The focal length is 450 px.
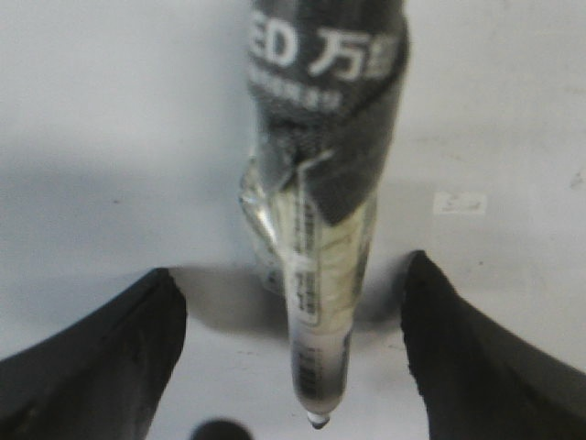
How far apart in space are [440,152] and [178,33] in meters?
0.06

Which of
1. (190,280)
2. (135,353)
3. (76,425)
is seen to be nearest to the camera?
(76,425)

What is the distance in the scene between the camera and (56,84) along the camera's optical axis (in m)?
0.09

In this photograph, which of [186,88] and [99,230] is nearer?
[186,88]

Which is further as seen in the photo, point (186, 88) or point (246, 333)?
point (246, 333)

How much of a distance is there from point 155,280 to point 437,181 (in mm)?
71

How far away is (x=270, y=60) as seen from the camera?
0.201ft

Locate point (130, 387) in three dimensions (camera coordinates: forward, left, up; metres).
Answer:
(0.090, 0.033, -0.037)

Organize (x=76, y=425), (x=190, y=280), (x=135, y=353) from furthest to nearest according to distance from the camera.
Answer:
1. (x=190, y=280)
2. (x=135, y=353)
3. (x=76, y=425)

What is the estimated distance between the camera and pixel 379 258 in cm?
11.9

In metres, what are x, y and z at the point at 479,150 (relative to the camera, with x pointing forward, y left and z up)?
(0.099, -0.041, 0.011)

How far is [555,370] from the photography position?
0.235 ft

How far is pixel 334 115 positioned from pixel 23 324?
12.2 cm

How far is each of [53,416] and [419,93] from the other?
83mm

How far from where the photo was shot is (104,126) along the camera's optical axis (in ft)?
0.31

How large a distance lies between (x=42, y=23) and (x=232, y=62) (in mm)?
34

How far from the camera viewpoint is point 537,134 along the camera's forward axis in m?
0.10

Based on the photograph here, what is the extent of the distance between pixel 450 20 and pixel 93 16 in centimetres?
6.3

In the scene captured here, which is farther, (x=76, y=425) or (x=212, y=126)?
(x=212, y=126)

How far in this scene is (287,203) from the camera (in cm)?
7.5

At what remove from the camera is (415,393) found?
6.22 inches

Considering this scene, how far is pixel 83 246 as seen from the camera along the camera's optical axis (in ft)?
0.38

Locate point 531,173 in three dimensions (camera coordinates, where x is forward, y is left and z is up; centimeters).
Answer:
(10.2, -5.3, 0.6)
